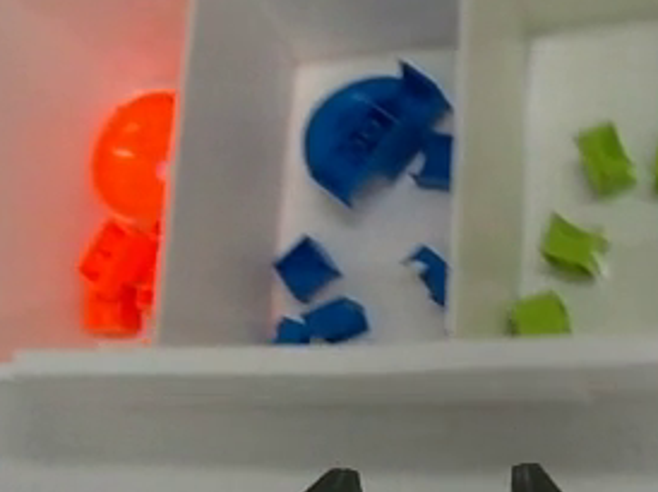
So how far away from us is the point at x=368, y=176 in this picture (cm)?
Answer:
Approx. 31 centimeters
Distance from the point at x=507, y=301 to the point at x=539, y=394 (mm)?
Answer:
Approx. 29 millimeters
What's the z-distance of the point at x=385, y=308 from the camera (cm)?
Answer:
Approx. 31 centimeters
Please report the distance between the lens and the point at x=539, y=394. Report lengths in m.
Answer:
Approx. 0.27 meters
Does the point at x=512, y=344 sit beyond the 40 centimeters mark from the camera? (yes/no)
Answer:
No
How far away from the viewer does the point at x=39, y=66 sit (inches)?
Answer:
Approx. 14 inches
